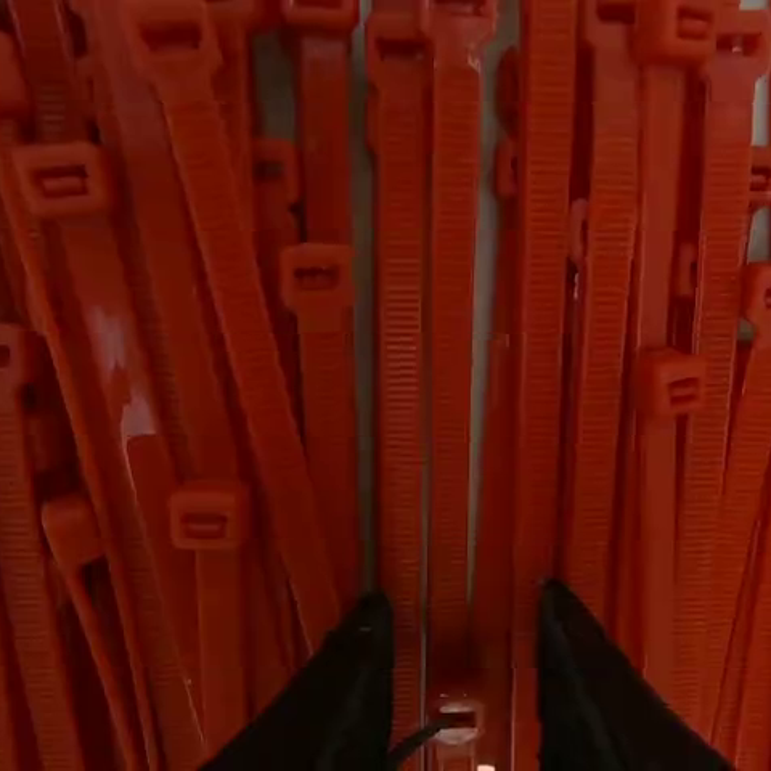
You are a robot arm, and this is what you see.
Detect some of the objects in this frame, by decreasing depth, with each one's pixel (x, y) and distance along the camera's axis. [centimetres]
1. red cable tie: [607, 248], 8.3 cm
2. red cable tie: [69, 527], 8.2 cm
3. red cable tie: [209, 519], 8.1 cm
4. red cable tie: [741, 57], 8.0 cm
5. red cable tie: [397, 63], 7.8 cm
6. red cable tie: [548, 26], 7.8 cm
7. red cable tie: [458, 37], 7.7 cm
8. red cable tie: [322, 34], 7.7 cm
9. red cable tie: [174, 44], 7.3 cm

